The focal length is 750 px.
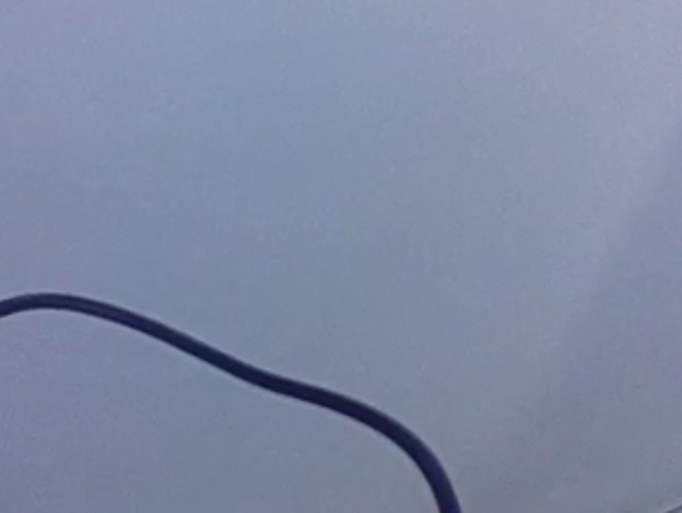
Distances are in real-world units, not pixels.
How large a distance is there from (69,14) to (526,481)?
1.935ft

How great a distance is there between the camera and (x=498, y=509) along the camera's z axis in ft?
2.348

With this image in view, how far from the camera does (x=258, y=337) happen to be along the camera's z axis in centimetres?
60.1

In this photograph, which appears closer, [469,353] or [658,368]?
[469,353]

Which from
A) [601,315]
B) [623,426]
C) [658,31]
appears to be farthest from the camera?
[623,426]

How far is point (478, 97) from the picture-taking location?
579 millimetres

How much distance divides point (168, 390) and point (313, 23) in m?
0.311

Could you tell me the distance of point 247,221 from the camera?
0.570 meters

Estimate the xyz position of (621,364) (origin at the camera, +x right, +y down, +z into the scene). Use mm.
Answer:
(274, 107, 695)

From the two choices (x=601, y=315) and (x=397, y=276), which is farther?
(x=601, y=315)

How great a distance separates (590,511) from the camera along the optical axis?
2.462ft

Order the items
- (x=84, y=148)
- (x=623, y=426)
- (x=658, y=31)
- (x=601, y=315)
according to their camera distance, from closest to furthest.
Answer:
(x=84, y=148), (x=658, y=31), (x=601, y=315), (x=623, y=426)

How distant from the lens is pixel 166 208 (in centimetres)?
55.1

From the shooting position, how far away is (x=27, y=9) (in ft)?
1.588

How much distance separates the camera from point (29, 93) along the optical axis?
0.502 meters

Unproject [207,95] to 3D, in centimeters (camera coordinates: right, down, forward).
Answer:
(-9.8, -11.6, 53.4)

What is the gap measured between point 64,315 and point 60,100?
0.165m

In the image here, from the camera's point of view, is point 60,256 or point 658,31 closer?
point 60,256

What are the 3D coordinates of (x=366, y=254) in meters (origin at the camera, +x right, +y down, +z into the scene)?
(0.020, -0.002, 0.598)

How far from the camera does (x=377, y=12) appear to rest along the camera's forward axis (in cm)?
54.1

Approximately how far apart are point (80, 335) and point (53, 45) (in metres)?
0.222

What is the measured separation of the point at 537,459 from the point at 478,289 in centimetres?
20.4

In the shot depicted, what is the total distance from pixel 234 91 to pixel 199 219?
99mm
